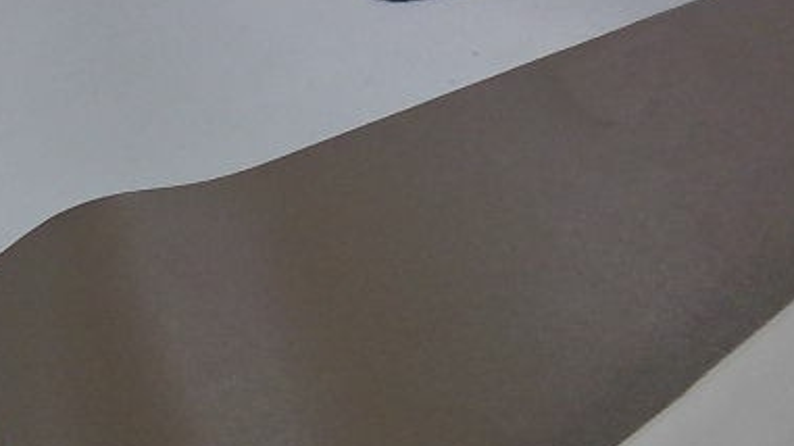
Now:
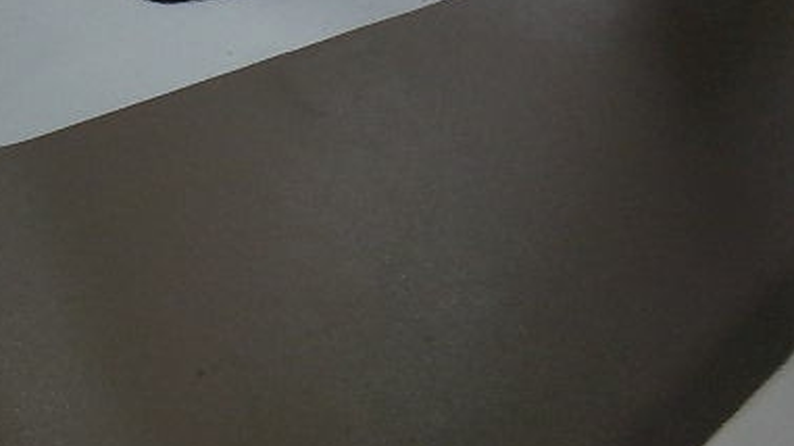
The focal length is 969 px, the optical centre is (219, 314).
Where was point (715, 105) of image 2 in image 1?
out of view
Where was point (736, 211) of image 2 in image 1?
out of view
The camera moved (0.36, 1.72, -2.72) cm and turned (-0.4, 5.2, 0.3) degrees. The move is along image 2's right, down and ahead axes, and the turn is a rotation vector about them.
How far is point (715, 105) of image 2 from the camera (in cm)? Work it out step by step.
In image 1: out of view, so can't triangulate
Estimated depth ≈ 34.7 cm
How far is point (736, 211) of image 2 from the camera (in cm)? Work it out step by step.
In image 1: out of view, so can't triangulate
Estimated depth ≈ 32.0 cm
